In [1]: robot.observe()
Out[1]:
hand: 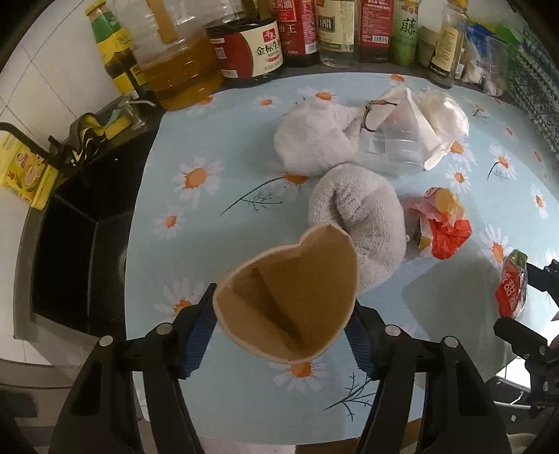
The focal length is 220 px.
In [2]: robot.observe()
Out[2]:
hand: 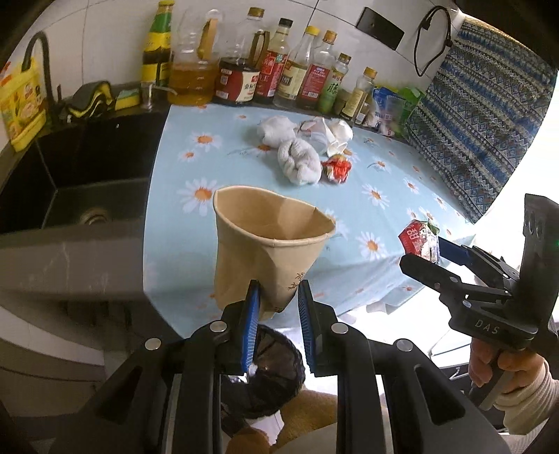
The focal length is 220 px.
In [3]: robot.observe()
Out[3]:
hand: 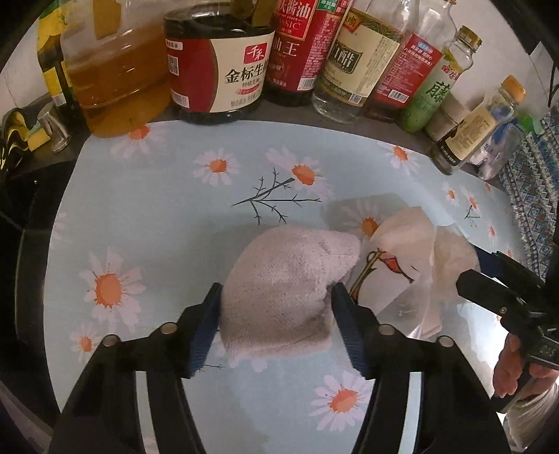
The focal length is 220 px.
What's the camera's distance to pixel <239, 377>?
Approximately 119 mm

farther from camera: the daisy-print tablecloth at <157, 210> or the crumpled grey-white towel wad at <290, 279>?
The daisy-print tablecloth

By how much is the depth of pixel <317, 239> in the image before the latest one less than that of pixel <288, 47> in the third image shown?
45 mm

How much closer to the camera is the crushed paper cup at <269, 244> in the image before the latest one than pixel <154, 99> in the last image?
73 mm

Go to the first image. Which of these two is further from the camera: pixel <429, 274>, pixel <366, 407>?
Pixel <429, 274>

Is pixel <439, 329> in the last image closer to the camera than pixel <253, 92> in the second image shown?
Yep

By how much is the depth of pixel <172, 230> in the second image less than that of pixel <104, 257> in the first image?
204 mm

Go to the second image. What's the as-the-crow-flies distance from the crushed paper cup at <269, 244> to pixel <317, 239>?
Approximately 25 mm

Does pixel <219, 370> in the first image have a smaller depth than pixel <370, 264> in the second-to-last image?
Yep

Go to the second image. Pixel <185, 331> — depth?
Approximately 337 mm

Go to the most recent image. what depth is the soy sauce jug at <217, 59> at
Approximately 119 mm

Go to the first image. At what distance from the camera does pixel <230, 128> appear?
Approximately 230 mm

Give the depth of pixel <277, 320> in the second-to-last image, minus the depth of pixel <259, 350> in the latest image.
396 mm

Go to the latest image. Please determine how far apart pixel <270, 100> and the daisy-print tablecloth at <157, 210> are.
Approximately 170 mm

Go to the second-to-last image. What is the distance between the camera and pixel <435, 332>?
Approximately 1228 mm

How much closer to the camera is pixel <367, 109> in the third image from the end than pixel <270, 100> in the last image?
57 mm

